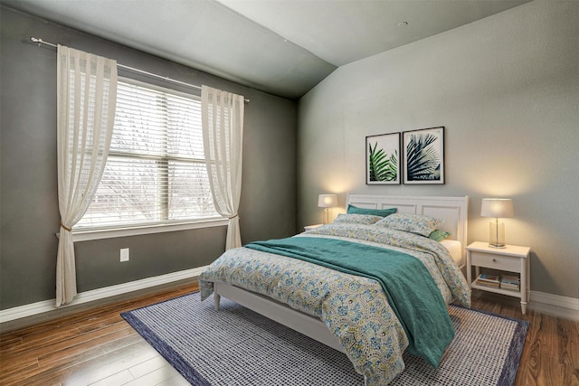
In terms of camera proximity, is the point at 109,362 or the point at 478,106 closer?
the point at 109,362

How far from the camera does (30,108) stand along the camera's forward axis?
2562 mm

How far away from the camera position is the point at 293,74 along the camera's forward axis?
424cm

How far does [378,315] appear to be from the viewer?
1674 millimetres

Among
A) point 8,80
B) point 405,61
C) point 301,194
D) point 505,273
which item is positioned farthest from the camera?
point 301,194

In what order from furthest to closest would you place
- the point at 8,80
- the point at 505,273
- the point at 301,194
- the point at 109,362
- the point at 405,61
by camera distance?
the point at 301,194
the point at 405,61
the point at 505,273
the point at 8,80
the point at 109,362

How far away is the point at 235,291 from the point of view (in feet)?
8.35

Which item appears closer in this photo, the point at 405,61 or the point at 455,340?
the point at 455,340

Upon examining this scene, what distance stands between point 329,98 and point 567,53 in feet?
8.69

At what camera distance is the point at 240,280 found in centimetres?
240

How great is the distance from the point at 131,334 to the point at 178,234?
53.3 inches

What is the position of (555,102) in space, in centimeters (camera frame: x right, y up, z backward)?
(245, 83, -274)

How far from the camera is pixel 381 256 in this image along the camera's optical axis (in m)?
2.34

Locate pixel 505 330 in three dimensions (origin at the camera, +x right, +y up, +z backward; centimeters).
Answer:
(172, -109, -237)

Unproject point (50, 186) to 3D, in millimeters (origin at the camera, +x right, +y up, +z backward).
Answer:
(-2151, 57, -2674)

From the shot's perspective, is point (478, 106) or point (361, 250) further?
point (478, 106)

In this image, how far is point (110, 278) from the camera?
3.03 meters

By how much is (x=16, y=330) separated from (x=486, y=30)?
17.0 ft

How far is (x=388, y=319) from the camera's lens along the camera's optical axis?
1.68 meters

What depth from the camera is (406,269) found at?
6.93 ft

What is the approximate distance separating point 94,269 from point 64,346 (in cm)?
84

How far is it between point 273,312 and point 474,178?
259 centimetres

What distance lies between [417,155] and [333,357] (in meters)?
2.59
